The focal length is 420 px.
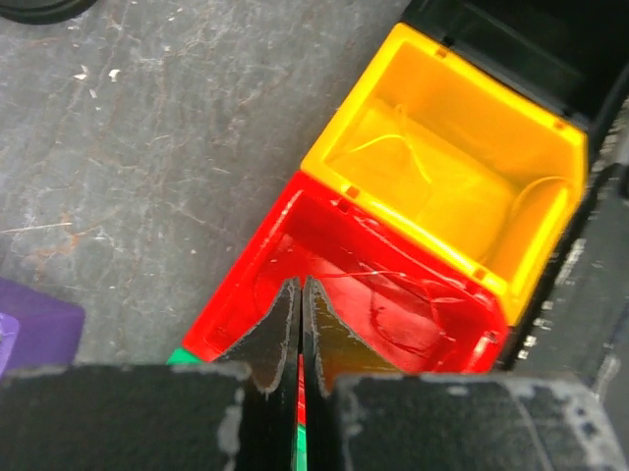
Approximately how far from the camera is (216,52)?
339 mm

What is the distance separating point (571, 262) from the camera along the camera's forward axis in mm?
341

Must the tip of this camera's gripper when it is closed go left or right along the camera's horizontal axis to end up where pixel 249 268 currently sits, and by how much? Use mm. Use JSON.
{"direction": "left", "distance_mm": 32}

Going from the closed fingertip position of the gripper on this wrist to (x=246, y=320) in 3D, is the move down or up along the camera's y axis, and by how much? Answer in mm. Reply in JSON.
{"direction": "down", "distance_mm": 42}

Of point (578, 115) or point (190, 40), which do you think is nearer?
point (578, 115)

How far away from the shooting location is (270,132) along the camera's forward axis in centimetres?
33.4

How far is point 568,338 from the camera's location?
0.331m

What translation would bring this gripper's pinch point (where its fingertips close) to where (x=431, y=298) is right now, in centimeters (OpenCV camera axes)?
(8.6, 2.4, 14.5)

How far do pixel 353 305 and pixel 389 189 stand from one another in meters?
0.094

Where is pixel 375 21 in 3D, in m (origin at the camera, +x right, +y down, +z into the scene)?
(0.052, -0.182, 0.358)

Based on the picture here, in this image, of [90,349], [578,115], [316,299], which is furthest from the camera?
[90,349]

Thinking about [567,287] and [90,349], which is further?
[567,287]

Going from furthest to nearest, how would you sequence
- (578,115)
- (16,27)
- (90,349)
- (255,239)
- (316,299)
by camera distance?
1. (16,27)
2. (90,349)
3. (578,115)
4. (255,239)
5. (316,299)

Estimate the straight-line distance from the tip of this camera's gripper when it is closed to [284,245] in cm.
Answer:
16.9

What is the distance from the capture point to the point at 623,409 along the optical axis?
32.4cm

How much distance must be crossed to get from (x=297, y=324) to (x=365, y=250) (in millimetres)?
186

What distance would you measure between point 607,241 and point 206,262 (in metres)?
0.321

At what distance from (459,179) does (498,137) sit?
4.7cm

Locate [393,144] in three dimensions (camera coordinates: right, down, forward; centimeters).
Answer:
(6.3, -7.2, 33.9)

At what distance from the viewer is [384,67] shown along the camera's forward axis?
266mm

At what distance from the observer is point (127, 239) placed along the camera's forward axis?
0.310m

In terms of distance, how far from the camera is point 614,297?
33.9 cm

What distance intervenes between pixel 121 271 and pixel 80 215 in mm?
53

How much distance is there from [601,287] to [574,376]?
0.074m

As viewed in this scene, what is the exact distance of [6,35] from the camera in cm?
32.4

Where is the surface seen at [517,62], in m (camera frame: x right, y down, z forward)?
(0.174, -0.149, 0.363)

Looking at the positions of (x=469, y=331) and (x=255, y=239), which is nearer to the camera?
(x=255, y=239)
